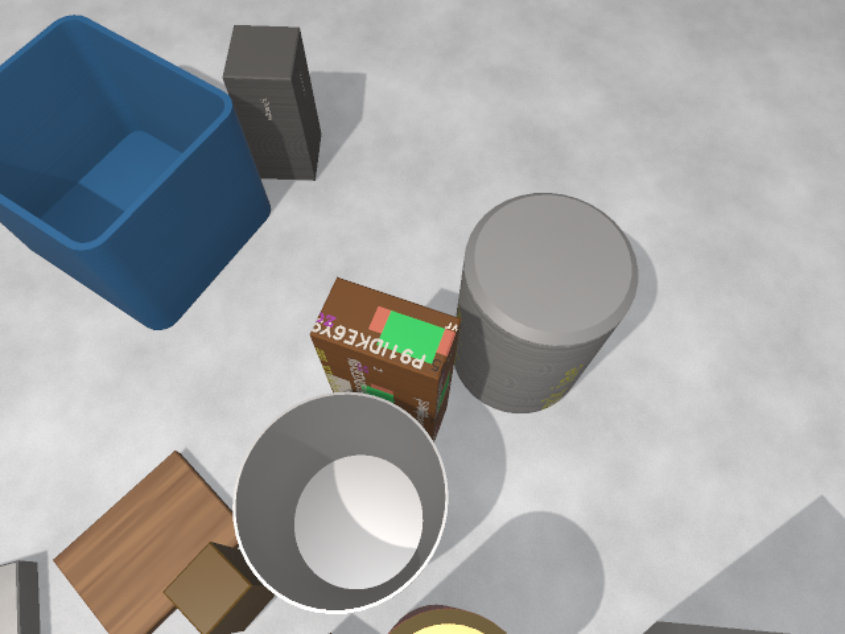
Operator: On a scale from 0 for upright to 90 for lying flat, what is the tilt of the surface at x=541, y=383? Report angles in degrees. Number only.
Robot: 0
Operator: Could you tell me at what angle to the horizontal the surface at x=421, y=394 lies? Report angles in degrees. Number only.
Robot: 90
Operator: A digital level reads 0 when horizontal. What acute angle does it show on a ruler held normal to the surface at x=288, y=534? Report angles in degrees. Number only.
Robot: 12
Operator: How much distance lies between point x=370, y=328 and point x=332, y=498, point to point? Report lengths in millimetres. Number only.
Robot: 129
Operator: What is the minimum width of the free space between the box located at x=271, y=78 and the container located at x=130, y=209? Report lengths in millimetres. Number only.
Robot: 10
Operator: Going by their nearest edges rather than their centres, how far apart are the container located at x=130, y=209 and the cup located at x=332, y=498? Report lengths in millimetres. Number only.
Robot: 117
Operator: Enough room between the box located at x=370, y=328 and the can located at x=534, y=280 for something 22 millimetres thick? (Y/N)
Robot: N
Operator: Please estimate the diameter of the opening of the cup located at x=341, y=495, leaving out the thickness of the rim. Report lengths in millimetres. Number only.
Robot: 81
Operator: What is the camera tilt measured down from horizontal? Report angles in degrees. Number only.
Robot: 66
